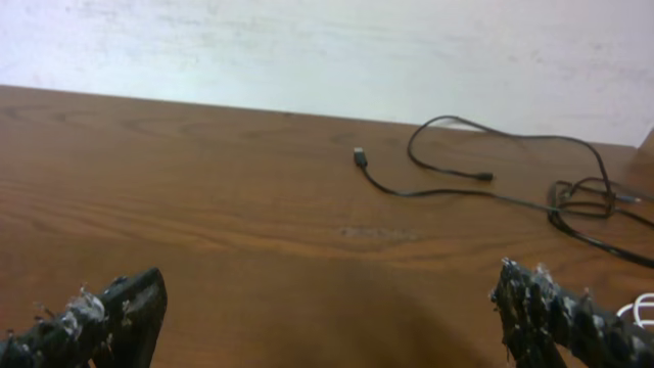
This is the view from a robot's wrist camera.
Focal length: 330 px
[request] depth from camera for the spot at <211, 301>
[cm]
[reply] 26.9 cm, roughly.
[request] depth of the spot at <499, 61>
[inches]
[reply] Around 21.1 in.
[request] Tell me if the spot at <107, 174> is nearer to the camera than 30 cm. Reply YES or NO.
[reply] NO
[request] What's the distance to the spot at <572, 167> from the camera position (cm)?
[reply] 51.0 cm or so.
